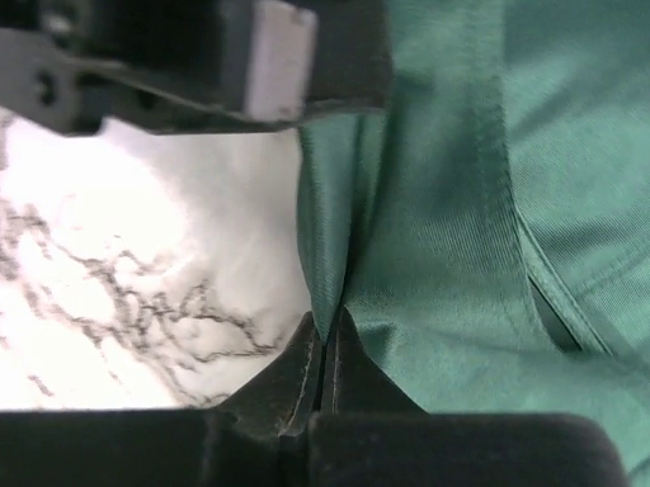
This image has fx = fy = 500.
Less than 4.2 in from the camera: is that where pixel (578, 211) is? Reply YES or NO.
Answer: NO
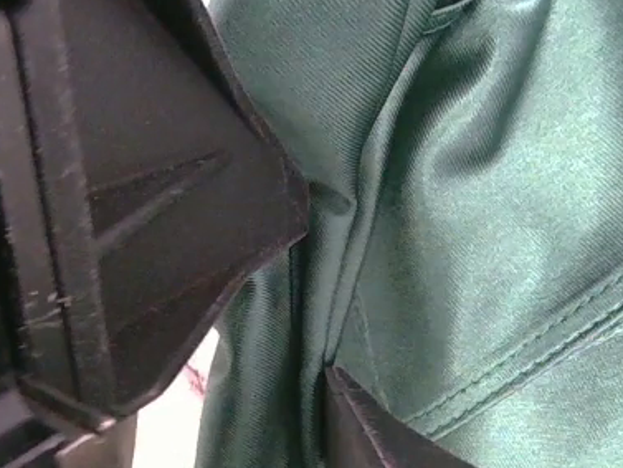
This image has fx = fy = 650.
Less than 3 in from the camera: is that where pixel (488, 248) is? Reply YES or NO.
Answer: NO
